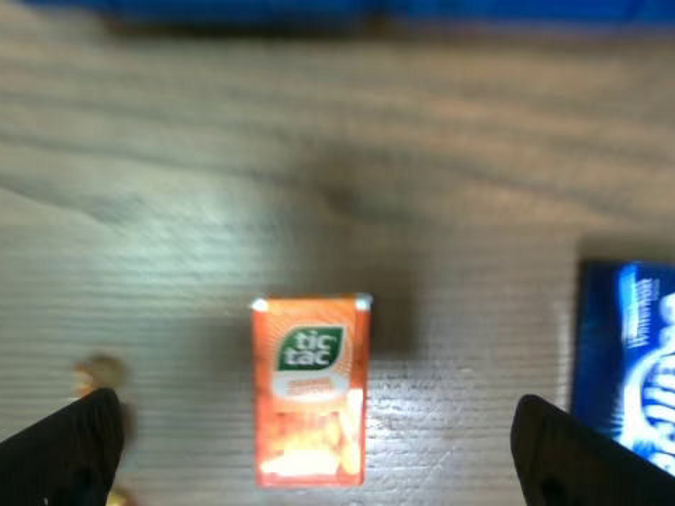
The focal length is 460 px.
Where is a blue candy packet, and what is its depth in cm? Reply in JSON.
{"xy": [657, 307], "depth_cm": 14.4}
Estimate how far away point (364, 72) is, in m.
0.155
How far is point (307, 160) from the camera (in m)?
0.156
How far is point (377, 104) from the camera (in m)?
0.156
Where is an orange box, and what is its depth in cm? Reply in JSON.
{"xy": [310, 331], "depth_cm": 14.5}
